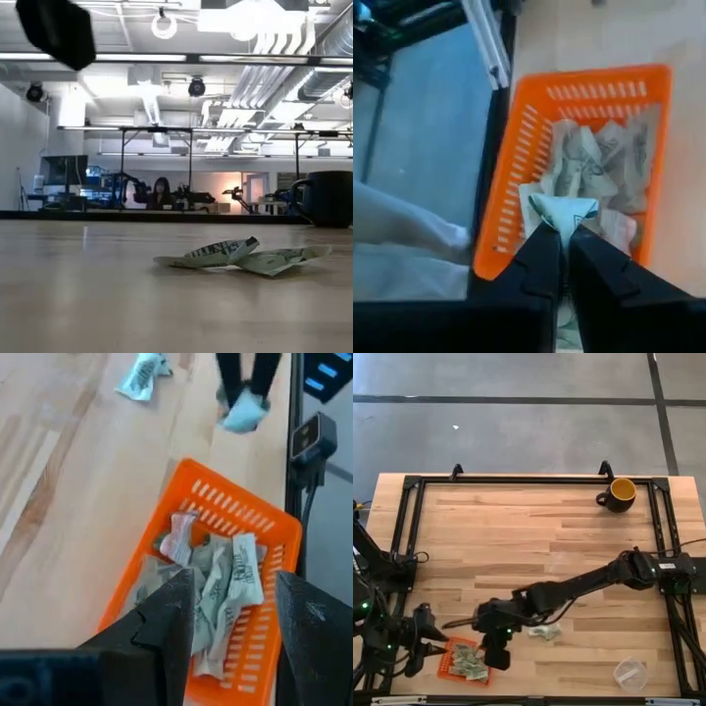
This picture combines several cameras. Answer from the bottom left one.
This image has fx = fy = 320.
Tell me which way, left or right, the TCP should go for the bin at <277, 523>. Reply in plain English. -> To grasp the bin at <277, 523>, the jaws have to slide right.
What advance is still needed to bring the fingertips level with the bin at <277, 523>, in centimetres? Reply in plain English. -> In the gripper's forward direction, the gap from the tips to the bin at <277, 523> measures 14.6 cm.
